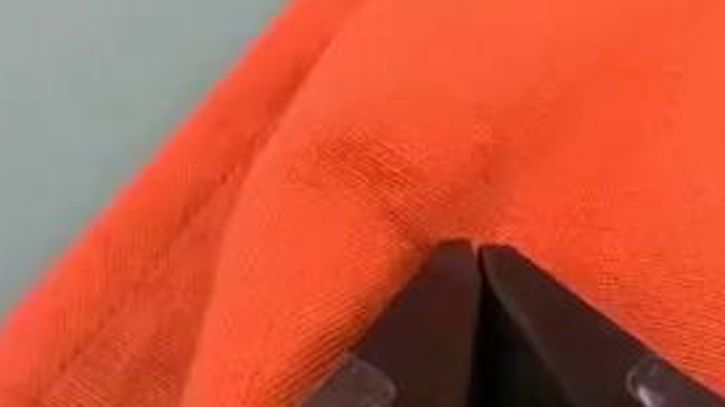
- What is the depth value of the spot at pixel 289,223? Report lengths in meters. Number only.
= 0.114
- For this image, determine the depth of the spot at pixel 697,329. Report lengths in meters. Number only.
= 0.104
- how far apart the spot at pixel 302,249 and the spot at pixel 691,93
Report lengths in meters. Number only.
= 0.063
